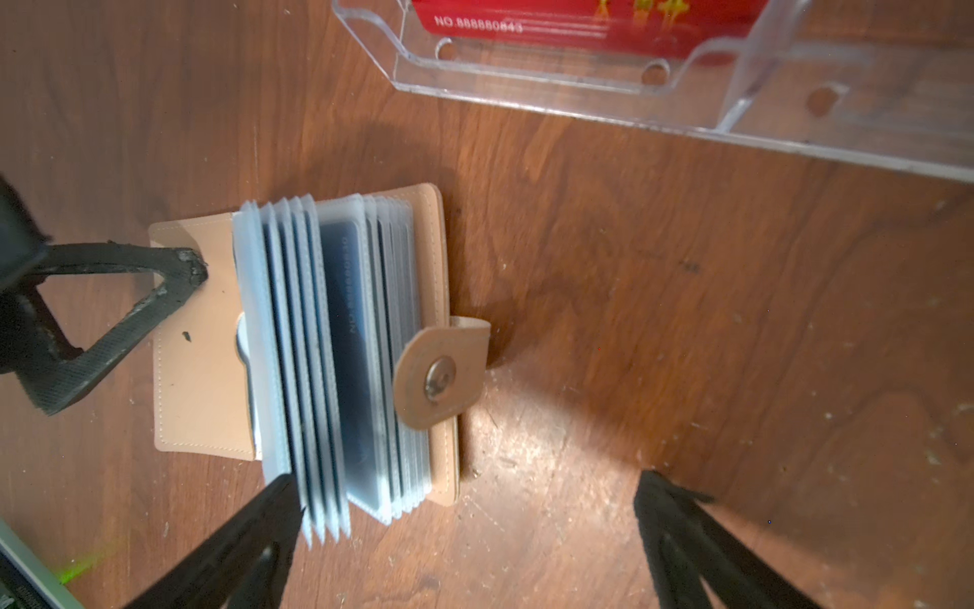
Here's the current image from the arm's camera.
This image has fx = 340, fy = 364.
I'm aiming for the red VIP card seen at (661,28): left or right from here? Tell me briefly.
Answer: Right!
Which way to the beige card holder seen at (201,409) from the tool tip, left or right? Tell me briefly.
Answer: Left for the beige card holder seen at (201,409).
How far is the beige card holder seen at (201,409) from where the picture was taken in cm? Tell me briefly.
Answer: 17.3 centimeters from the camera.
how much further does the gripper need to advance to be level with the red VIP card
Give it in cm. Tell me briefly.
Answer: Looks like 3.5 centimeters.
